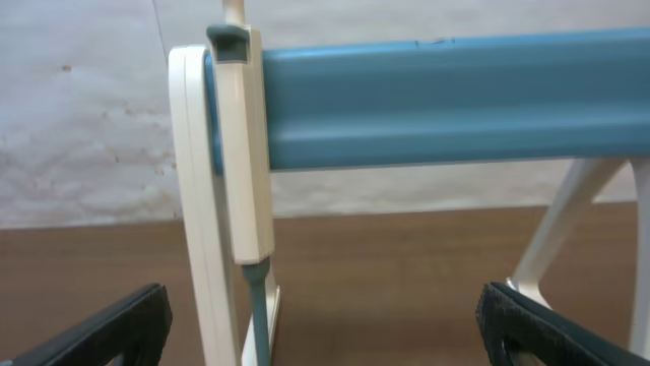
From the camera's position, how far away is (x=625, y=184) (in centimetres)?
53.0

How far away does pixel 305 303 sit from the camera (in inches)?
15.12

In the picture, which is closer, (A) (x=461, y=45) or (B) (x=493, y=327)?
(B) (x=493, y=327)

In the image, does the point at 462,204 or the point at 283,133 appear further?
the point at 462,204

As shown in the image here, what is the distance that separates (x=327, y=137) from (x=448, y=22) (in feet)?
1.15

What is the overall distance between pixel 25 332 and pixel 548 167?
0.73 meters

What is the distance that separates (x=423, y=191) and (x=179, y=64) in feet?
1.40

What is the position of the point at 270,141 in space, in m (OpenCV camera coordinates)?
(-0.031, -0.026, 0.198)

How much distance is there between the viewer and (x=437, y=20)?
0.44 metres

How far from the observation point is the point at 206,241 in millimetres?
212

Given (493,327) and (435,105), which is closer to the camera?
(493,327)

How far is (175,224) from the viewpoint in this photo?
55.3 centimetres

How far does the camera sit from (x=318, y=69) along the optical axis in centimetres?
18.7

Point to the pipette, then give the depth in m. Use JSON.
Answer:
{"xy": [244, 153], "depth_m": 0.175}

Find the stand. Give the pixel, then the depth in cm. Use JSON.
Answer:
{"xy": [458, 97], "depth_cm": 18.8}

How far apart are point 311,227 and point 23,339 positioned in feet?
1.19

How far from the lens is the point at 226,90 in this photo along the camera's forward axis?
16.8 centimetres

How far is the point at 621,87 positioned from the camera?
182 mm

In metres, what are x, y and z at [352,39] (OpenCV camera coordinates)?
(0.041, -0.198, 0.450)
